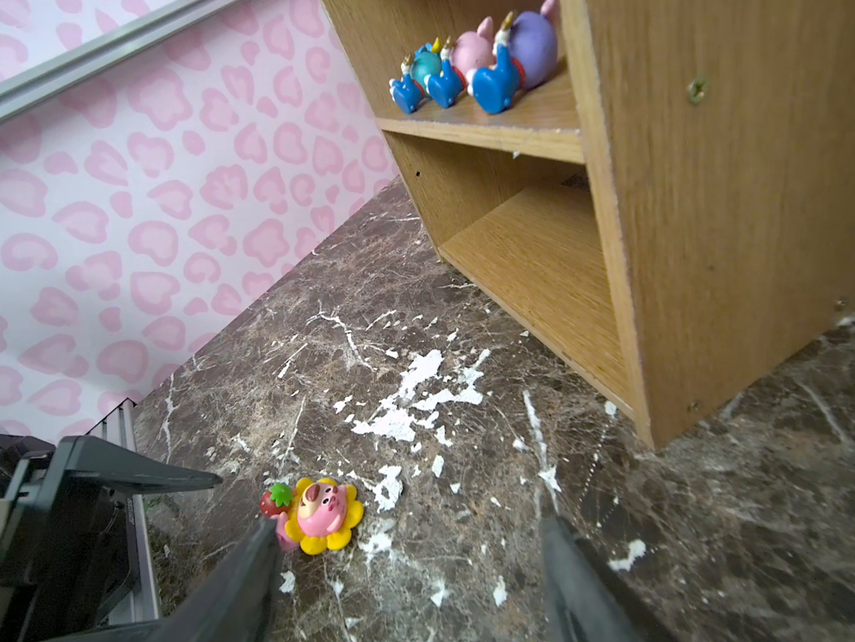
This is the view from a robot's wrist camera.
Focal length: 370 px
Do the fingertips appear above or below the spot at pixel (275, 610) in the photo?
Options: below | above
above
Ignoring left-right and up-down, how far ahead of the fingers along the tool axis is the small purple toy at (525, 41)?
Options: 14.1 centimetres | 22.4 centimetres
14.1 centimetres
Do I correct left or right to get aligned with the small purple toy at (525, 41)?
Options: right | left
right
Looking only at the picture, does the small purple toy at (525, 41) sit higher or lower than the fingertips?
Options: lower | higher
higher
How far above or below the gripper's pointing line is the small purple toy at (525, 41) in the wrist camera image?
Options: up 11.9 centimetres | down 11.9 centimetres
up 11.9 centimetres
